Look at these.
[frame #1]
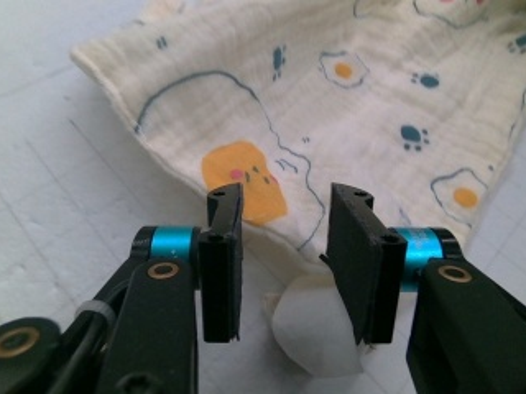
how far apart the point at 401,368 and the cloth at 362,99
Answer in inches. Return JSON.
{"estimate_in": 5.0}
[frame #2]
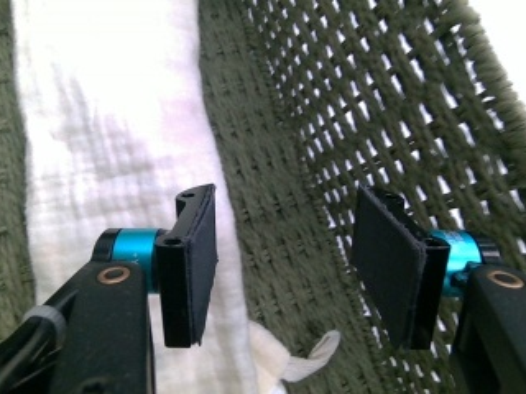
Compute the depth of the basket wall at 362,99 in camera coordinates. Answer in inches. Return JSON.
{"estimate_in": 6.1}
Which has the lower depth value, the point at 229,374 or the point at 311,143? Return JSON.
{"estimate": "point at 229,374"}
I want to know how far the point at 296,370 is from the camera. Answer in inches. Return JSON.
{"estimate_in": 6.7}
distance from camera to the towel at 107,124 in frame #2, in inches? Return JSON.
{"estimate_in": 5.9}
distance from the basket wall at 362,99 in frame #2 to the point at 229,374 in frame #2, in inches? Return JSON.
{"estimate_in": 5.2}
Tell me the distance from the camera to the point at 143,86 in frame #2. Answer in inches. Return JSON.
{"estimate_in": 6.4}
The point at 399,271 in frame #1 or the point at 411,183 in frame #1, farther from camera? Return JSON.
{"estimate": "point at 411,183 in frame #1"}
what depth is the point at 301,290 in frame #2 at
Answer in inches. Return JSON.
{"estimate_in": 7.3}
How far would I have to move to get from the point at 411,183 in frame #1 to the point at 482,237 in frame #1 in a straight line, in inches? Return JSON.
{"estimate_in": 1.5}
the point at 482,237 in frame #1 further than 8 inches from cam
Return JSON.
{"estimate": false}
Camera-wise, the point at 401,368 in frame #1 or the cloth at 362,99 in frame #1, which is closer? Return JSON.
{"estimate": "point at 401,368 in frame #1"}
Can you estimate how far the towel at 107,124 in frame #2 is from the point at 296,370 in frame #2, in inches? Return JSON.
{"estimate_in": 5.6}
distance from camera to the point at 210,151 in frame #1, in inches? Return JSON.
{"estimate_in": 5.7}
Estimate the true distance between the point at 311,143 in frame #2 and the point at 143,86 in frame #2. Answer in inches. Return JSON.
{"estimate_in": 3.6}
